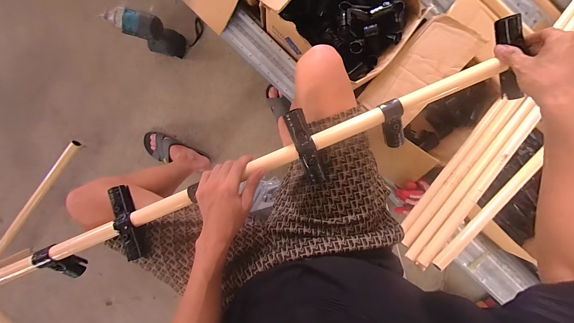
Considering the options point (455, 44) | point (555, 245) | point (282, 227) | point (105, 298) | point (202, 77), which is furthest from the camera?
point (105, 298)

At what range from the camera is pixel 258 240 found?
1.580 feet

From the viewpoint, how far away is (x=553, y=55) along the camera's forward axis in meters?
0.334

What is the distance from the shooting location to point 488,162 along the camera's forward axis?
0.649 meters

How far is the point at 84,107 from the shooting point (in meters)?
1.053

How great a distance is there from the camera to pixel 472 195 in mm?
635

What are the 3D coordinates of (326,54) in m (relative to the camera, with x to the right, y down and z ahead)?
(0.070, -0.188, 0.451)

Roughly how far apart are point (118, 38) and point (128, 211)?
733 mm

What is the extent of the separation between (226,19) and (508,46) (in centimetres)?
64.4

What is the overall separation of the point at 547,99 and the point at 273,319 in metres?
0.460

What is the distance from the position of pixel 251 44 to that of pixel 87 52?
2.054ft

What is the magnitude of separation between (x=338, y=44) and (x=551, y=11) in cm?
64.4

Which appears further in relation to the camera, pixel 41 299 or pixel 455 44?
pixel 41 299

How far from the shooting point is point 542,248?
34.0 centimetres

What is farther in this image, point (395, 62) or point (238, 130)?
point (238, 130)

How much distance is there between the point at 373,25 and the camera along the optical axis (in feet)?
2.166

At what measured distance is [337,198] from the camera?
1.502ft

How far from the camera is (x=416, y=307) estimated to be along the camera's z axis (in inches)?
12.62

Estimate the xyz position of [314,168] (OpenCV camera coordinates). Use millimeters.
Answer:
(48, 11, 439)

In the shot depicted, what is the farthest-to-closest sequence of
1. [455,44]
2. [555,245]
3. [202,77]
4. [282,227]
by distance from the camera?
[202,77] → [455,44] → [282,227] → [555,245]

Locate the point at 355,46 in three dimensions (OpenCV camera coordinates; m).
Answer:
(0.184, -0.307, 0.688)

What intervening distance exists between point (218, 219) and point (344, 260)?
0.218 meters

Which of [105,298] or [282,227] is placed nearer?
[282,227]
